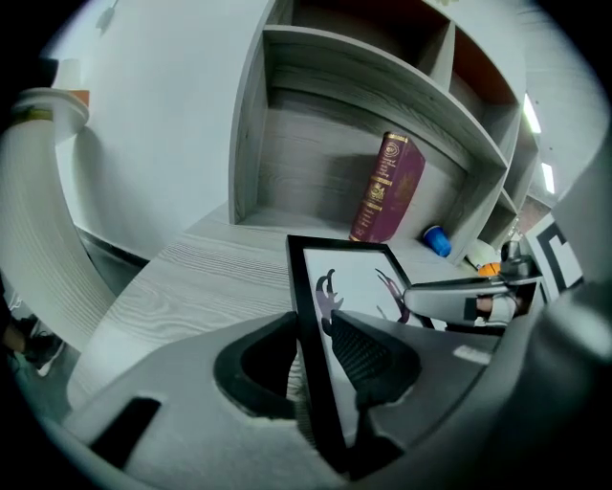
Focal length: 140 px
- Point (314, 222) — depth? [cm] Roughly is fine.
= 34
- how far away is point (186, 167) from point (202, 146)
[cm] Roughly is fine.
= 8
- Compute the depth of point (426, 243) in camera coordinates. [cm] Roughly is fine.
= 40
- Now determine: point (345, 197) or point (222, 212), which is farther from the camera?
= point (345, 197)
